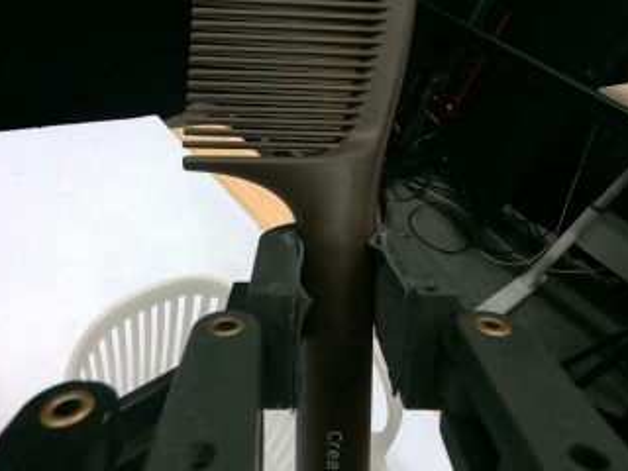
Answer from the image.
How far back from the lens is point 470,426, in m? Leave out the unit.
0.067

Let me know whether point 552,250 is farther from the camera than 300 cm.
No

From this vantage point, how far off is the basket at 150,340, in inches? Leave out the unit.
8.1

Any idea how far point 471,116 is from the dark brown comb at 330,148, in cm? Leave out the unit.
174.6

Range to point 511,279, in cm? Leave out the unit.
155.7

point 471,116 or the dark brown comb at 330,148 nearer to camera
dark brown comb at 330,148

